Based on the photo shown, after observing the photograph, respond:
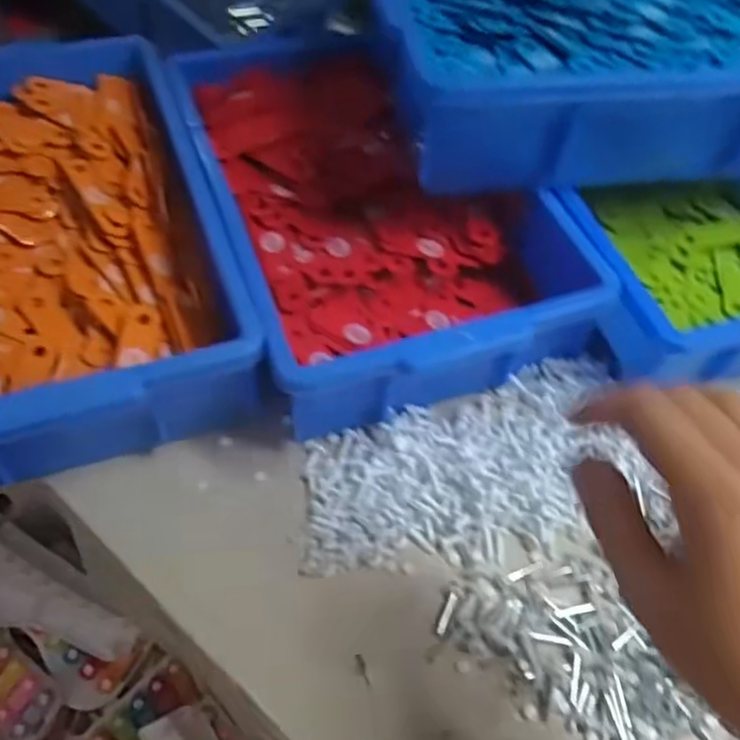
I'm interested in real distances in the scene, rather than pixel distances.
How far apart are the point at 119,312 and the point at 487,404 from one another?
273 mm

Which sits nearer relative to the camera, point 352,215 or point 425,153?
point 425,153

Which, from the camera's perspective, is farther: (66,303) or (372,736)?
(66,303)

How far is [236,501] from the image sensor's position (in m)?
0.46

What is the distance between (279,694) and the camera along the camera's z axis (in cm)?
38.3

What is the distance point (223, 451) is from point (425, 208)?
252 mm

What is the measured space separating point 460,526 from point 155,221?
0.32 metres

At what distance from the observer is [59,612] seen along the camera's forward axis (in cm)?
86.0

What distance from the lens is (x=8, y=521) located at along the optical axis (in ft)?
2.90

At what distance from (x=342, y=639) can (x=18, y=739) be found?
589 millimetres

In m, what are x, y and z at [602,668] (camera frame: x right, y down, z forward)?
(0.138, 0.177, 0.406)

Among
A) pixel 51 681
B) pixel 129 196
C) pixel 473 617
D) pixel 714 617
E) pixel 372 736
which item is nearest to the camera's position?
pixel 714 617

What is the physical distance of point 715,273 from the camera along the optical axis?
604 millimetres

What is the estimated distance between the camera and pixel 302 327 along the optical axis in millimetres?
507

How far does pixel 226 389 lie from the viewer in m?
0.48

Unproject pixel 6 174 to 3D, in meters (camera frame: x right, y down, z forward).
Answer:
(-0.292, -0.157, 0.550)

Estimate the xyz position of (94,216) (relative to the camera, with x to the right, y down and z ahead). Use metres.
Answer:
(-0.210, -0.117, 0.523)

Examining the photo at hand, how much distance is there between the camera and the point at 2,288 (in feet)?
1.67

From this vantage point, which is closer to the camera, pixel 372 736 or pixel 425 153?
pixel 372 736

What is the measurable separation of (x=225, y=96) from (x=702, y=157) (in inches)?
15.16

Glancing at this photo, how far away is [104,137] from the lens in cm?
56.1

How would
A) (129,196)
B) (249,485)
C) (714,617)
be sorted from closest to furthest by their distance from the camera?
(714,617)
(249,485)
(129,196)

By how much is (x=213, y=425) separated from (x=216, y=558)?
9.7cm
